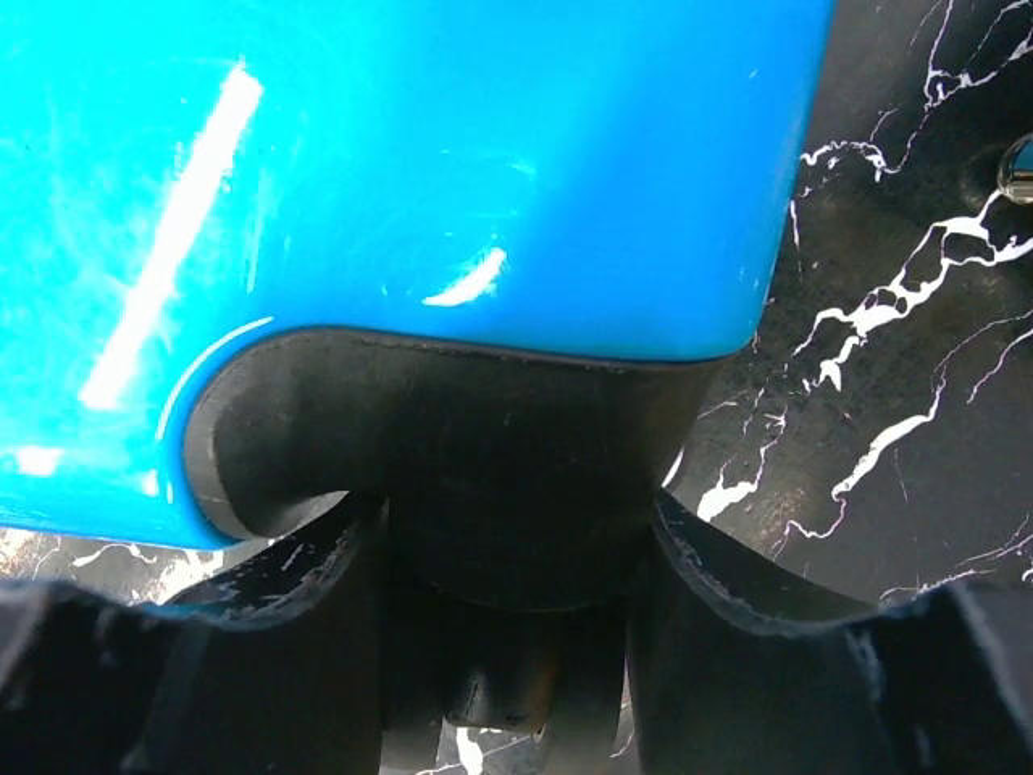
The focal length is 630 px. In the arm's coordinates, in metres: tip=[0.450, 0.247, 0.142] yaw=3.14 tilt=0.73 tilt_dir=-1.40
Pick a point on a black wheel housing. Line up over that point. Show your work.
Black wheel housing: pixel (468, 436)
Spot straight below the gripper: (515, 476)
Offset right in the image ≈ -0.001 m
Offset up in the image ≈ 0.019 m
Image right, in the arm's axes = (cos(yaw), sin(yaw)) = (cos(3.14), sin(3.14)) = (-1.000, 0.002)
Image up, in the arm's axes = (-sin(yaw), cos(yaw)) = (-0.002, -1.000)
Move = offset right × image right + offset up × image up = -0.001 × (-1.000, 0.002) + 0.019 × (-0.002, -1.000) = (0.001, -0.019) m
Target = tip + move = (0.450, 0.247) + (0.001, -0.019) = (0.451, 0.228) m
Length of the move = √(0.001² + (-0.019)²) = 0.019 m
Lined up before moving (within 0.02 m)? 0.019 < 0.02, so yes
